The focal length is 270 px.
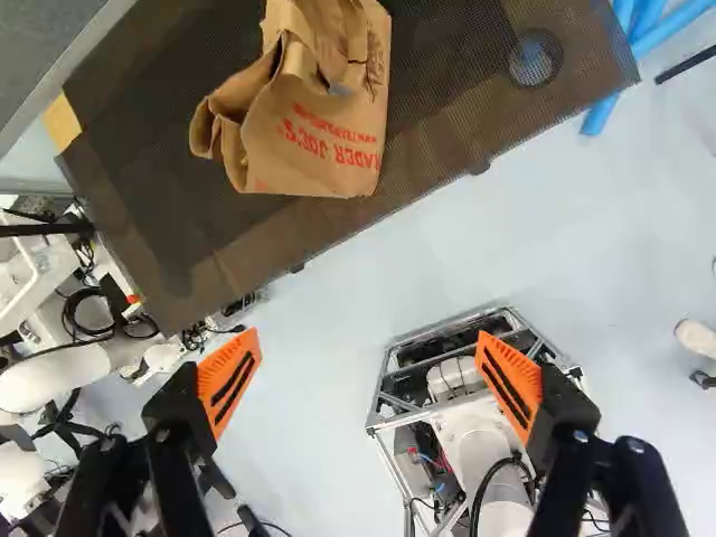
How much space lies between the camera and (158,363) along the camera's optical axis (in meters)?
0.886

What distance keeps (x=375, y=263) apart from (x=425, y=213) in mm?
308

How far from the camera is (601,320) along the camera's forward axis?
109.9 cm

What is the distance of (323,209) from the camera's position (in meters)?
0.544

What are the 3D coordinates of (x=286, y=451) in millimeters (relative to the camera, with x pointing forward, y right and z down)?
(1521, -465, 987)

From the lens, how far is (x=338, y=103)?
1.205 ft

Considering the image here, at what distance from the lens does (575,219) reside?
1040 millimetres

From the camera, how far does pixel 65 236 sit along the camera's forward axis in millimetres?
711

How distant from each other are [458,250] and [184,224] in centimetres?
96.8

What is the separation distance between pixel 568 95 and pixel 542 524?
1.923 feet

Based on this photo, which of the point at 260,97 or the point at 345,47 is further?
the point at 345,47

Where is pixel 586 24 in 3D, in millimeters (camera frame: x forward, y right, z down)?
(403, 350, -409)

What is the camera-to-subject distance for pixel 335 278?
4.120 feet

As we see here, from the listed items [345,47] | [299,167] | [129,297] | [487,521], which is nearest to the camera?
[299,167]

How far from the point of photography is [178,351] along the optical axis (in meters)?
0.932

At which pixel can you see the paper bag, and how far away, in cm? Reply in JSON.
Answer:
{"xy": [319, 140], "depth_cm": 34.8}

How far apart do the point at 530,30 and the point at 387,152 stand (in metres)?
0.295

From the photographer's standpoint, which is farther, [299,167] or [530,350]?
[530,350]
